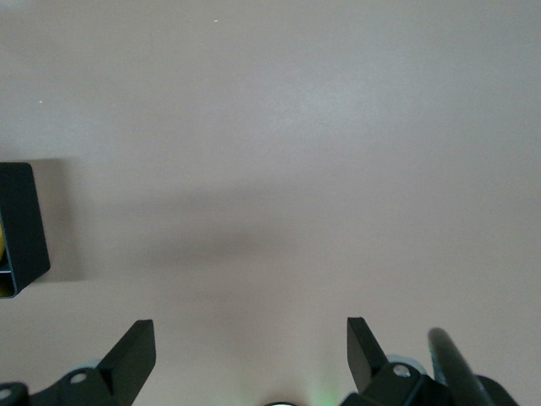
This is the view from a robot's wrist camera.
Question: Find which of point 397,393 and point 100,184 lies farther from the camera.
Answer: point 100,184

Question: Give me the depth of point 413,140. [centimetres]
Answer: 60

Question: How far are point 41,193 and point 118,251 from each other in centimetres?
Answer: 19

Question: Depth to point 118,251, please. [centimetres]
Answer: 66

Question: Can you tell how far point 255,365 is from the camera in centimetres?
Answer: 70

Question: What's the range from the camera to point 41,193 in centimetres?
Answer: 64

